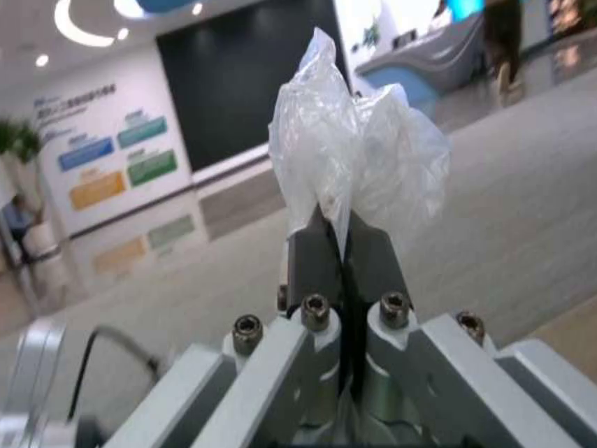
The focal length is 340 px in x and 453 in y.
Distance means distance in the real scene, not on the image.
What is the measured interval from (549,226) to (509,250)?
0.558 feet

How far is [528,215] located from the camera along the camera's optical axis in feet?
4.03

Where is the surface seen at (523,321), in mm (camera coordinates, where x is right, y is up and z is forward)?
(550, -178, 810)

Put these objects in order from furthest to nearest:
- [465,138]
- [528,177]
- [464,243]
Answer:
[465,138]
[528,177]
[464,243]

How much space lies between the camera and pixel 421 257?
124.7 cm

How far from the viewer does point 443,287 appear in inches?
41.16

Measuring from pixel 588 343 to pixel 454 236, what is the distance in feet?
2.02

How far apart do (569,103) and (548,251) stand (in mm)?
1838

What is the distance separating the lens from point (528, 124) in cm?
223.2

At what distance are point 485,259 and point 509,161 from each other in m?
0.91

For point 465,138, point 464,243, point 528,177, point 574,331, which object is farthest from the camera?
point 465,138

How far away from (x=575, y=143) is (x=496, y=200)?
0.63 m

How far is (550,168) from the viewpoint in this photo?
1.49 metres

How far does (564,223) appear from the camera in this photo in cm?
109.8

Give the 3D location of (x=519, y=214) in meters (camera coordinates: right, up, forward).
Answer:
(0.838, 0.028, 1.259)

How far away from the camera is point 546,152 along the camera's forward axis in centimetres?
168.3

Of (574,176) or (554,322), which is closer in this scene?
(554,322)

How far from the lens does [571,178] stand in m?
1.34

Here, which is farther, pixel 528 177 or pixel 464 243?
pixel 528 177

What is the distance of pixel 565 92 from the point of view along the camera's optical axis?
2605 mm

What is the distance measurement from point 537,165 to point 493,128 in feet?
3.12

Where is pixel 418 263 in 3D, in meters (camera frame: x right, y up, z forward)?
(0.434, -0.109, 1.219)

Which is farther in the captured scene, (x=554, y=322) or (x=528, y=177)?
(x=528, y=177)
